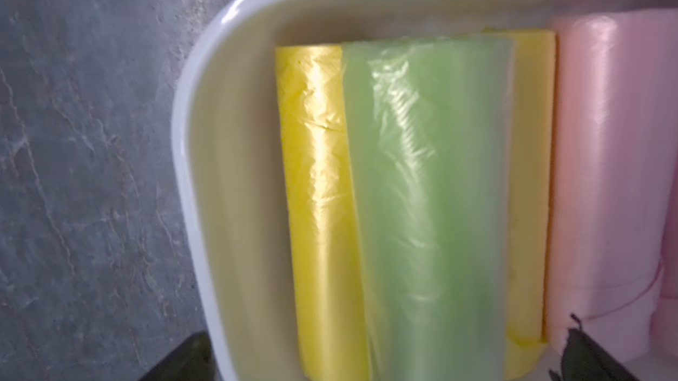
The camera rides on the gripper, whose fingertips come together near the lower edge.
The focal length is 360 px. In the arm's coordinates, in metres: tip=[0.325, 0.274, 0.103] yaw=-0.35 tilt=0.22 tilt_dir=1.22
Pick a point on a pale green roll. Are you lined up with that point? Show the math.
Pale green roll: pixel (423, 225)
Going straight down, the gripper lands at: (384, 328)
Error right in the picture: about 0.010 m
Error up in the picture: about 0.032 m
Picture right, in the arm's axes = (cos(yaw), sin(yaw)) = (cos(-0.35), sin(-0.35)) = (0.939, -0.343)
Picture up, in the arm's axes = (-sin(yaw), cos(yaw)) = (0.343, 0.939)
Move = error right * picture right + error up * picture up = 0.010 * (0.939, -0.343) + 0.032 * (0.343, 0.939) = (0.020, 0.027) m
New position = tip + move = (0.325, 0.274) + (0.020, 0.027) = (0.345, 0.301) m
Length of the move = sqrt(0.020^2 + 0.027^2) = 0.034 m
Lined up (within 0.02 m)? 0.034 >= 0.02, so no
